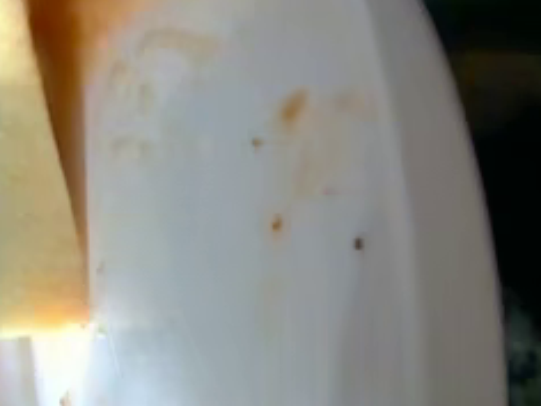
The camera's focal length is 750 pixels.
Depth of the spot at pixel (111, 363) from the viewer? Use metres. I'd say 0.155 m.
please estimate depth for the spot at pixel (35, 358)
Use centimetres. Depth: 19.3 cm.
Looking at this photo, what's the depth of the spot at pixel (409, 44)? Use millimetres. 80 mm or so.
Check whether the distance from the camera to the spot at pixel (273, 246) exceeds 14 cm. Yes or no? no
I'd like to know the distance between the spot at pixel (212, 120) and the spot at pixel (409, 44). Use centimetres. Somewhere around 4.4 cm.
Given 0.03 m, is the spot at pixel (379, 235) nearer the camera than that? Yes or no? no
